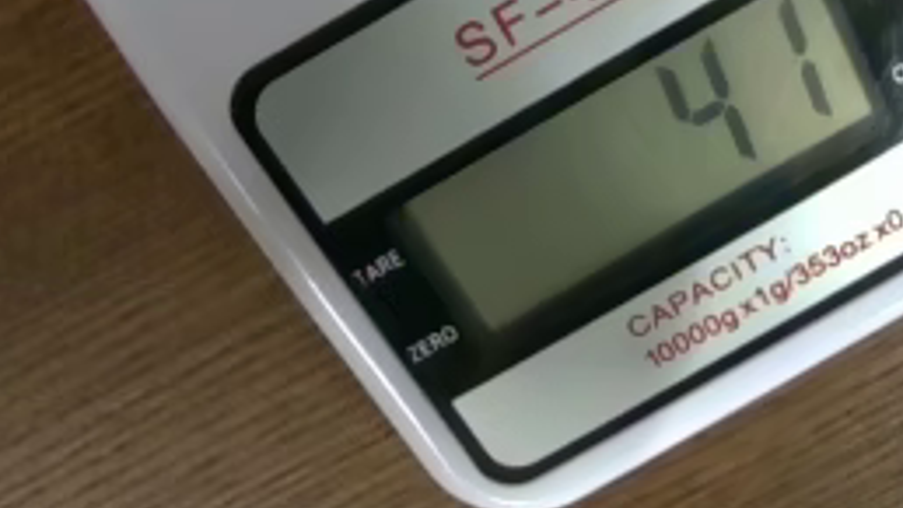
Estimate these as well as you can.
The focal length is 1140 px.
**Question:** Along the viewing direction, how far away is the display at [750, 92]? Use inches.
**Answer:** The display at [750, 92] is at a depth of 4.7 inches.

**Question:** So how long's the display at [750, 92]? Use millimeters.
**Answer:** Based on the photo, the length of the display at [750, 92] is estimated at 49 millimeters.

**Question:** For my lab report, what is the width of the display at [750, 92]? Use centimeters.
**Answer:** The display at [750, 92] is approximately 1.7 centimeters in width.

